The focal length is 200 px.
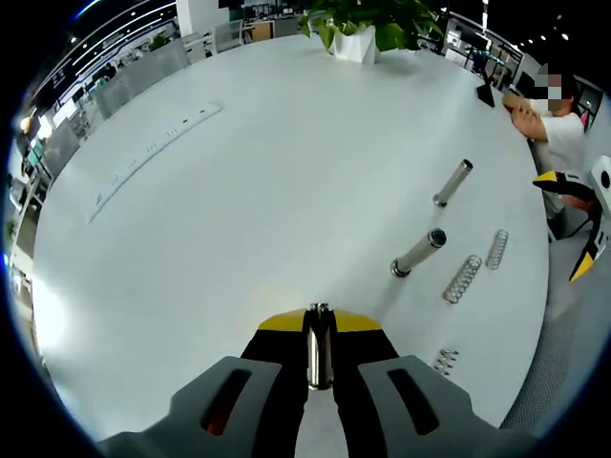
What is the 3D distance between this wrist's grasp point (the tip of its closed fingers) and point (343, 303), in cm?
2.8

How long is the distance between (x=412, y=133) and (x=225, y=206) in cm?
26.0

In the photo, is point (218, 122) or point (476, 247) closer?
point (476, 247)

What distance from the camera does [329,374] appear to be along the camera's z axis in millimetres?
98

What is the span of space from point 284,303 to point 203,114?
1.050 ft

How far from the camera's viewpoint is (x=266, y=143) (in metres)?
0.22

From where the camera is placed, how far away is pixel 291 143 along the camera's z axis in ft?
0.72

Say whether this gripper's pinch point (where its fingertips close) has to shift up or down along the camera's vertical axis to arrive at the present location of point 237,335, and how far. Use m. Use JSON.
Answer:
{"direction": "down", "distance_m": 0.023}

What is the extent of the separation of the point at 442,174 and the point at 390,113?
13.5cm

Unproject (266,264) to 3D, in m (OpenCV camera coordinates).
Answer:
(-0.036, 0.032, 0.151)

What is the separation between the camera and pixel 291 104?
27.2cm

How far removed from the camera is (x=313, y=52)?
18.70 inches

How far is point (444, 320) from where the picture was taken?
126 millimetres

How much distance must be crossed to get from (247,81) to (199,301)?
42.1 cm

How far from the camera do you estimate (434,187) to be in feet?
0.63

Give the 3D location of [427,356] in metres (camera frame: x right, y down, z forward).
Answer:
(0.088, 0.103, 0.112)

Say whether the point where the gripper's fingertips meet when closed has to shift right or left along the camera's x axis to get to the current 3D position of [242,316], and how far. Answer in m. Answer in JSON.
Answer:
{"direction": "left", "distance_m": 0.055}

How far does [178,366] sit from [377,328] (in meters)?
0.15

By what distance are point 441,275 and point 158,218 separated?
0.923ft

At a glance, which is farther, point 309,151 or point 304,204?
point 309,151

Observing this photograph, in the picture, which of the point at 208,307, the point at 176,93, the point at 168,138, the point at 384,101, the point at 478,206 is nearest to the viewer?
the point at 208,307

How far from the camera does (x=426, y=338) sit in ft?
0.39

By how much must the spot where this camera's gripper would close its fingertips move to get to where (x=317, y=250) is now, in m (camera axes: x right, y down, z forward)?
(-0.001, -0.037, 0.042)

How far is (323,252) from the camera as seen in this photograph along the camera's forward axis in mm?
156

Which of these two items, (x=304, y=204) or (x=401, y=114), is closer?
(x=304, y=204)

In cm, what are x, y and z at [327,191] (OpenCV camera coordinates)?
(1.3, -2.9, 18.6)

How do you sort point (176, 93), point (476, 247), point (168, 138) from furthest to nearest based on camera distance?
point (176, 93), point (168, 138), point (476, 247)
